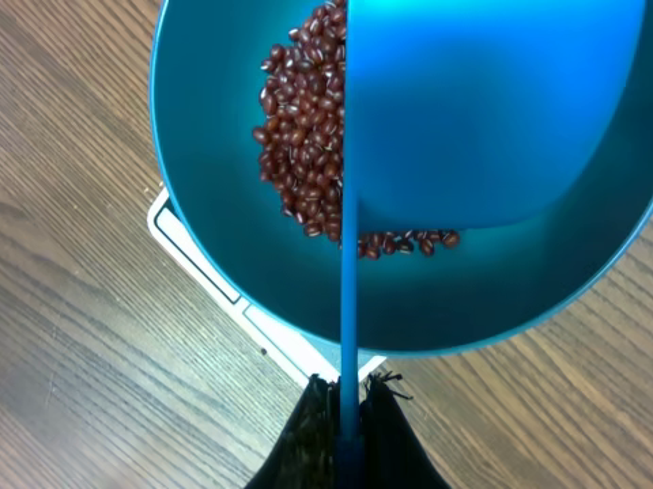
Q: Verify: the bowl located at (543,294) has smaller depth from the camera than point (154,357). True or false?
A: True.
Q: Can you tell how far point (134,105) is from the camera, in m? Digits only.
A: 0.270
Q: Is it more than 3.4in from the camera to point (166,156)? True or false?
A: True.
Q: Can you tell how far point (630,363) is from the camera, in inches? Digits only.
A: 8.6
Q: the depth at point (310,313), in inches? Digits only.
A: 6.3
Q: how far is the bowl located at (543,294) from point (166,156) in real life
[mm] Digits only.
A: 136
